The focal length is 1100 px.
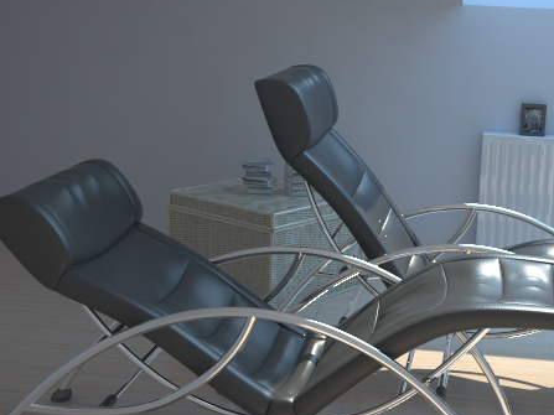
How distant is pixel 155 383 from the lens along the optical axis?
450 centimetres

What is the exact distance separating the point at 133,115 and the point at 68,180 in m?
2.92

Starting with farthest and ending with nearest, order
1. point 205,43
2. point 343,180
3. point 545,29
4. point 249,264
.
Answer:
point 205,43 > point 545,29 > point 249,264 > point 343,180

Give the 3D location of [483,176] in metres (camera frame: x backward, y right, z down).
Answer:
(-6.11, 1.16, -0.17)

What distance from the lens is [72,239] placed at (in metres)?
3.48

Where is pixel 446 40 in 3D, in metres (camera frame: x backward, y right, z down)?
(-6.12, 0.96, -0.94)

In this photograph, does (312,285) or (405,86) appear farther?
(405,86)

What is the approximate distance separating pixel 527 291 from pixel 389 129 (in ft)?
9.67

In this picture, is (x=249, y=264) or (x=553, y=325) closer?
(x=553, y=325)

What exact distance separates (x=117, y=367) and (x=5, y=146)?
2.55 meters

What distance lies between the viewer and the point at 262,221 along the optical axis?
209 inches

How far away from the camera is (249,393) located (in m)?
3.38

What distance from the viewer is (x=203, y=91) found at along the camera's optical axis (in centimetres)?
647

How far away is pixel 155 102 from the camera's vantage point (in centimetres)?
655

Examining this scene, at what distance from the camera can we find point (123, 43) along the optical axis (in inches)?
256

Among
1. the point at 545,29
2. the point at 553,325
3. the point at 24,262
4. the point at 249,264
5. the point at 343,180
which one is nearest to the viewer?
the point at 553,325

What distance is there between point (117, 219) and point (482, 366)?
1402mm

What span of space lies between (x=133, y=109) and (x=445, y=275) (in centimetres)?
330

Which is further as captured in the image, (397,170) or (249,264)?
(397,170)

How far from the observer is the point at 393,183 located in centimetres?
635

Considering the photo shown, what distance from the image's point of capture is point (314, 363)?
3786mm

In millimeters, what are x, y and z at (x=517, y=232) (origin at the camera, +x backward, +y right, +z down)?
(-6131, 1359, 141)

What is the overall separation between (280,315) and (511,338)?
2.16m
